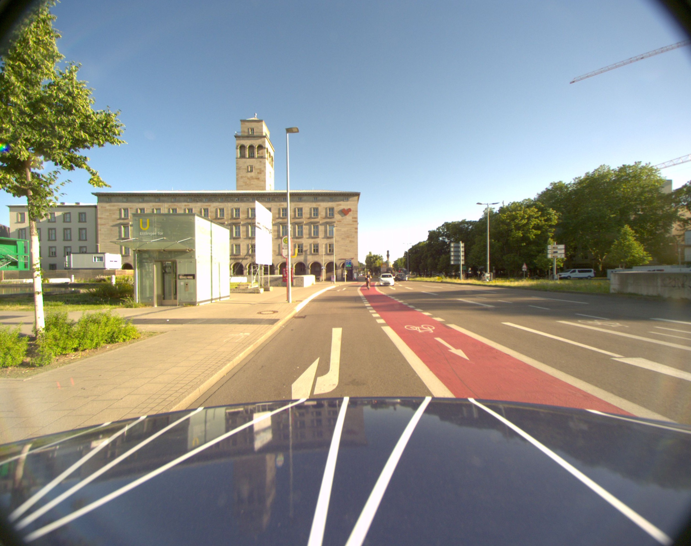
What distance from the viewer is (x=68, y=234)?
58.2 metres

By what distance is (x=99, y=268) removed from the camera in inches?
1732

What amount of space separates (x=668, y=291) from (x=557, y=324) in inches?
303

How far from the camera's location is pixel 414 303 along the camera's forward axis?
12.8m

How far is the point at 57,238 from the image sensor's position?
58.0m

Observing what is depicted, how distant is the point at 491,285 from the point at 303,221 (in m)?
42.8

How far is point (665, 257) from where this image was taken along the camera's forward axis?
4793 cm

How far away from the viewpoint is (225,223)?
55158 mm

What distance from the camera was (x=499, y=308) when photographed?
10.4 m

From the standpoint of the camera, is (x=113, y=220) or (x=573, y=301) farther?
(x=113, y=220)

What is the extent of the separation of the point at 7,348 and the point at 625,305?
58.7ft

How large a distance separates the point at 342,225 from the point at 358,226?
12.6 ft

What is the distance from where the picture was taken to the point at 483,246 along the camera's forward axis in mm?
54149

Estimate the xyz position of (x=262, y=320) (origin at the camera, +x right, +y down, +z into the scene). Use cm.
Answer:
(-290, 153, 834)

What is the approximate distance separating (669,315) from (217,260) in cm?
1826

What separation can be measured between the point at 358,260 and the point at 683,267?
57.2 metres

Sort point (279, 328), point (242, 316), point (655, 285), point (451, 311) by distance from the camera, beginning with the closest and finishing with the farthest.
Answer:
point (279, 328) < point (242, 316) < point (451, 311) < point (655, 285)

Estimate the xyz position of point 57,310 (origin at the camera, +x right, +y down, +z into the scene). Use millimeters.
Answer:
(-12368, 1486, 10361)

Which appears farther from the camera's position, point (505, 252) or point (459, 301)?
point (505, 252)

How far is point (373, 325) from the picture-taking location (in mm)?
7772

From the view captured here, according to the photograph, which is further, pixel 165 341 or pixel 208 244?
pixel 208 244

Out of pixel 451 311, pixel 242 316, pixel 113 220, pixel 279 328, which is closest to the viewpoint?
pixel 279 328

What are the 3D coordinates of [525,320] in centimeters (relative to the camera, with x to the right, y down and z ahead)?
(581, 144, 788)
